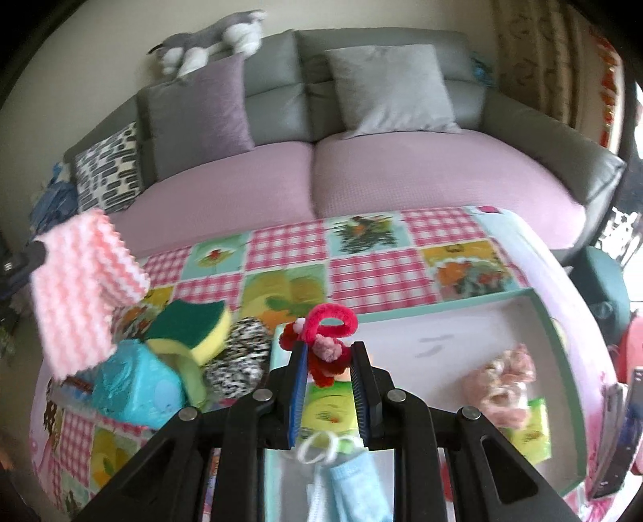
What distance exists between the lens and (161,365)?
0.197 meters

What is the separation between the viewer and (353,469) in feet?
0.447

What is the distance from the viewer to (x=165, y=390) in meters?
0.189

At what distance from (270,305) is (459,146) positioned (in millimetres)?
663

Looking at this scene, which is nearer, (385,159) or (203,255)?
(203,255)

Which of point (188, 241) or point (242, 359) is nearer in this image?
point (242, 359)

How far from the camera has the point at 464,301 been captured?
0.219 m

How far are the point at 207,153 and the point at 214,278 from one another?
1.989 feet

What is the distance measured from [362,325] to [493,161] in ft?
1.984

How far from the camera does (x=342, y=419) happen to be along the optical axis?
6.66 inches

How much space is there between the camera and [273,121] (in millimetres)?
807

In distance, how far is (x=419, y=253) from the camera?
1.049 feet

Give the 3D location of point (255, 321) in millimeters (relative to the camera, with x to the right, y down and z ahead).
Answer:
(-74, 66, 264)

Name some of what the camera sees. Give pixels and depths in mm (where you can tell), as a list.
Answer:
- light blue cloth [353, 482]: 128 mm
- red chenille toy [331, 325]
- teal-rimmed white tray [442, 329]: 229 mm
- green-yellow sponge [196, 325]: 227 mm
- pink scrunchie [502, 386]: 142 mm
- checked tablecloth [361, 277]: 308 mm

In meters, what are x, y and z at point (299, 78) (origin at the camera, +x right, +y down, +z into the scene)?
(-0.088, -0.732, 0.789)

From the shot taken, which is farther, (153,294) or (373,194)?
(373,194)

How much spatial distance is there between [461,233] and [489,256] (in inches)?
2.32

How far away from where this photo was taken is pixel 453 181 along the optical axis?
45.8 cm
